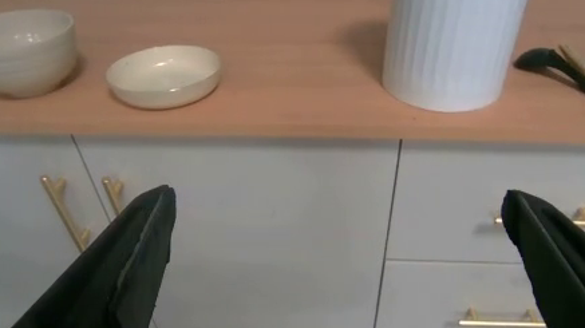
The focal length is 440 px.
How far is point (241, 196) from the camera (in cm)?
51.4
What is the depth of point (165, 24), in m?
0.67
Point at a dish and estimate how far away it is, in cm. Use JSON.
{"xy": [163, 75], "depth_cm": 51.8}
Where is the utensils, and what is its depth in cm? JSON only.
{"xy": [580, 75], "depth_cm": 48.8}
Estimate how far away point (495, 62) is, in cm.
42.6
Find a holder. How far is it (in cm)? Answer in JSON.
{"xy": [454, 39], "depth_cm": 40.4}
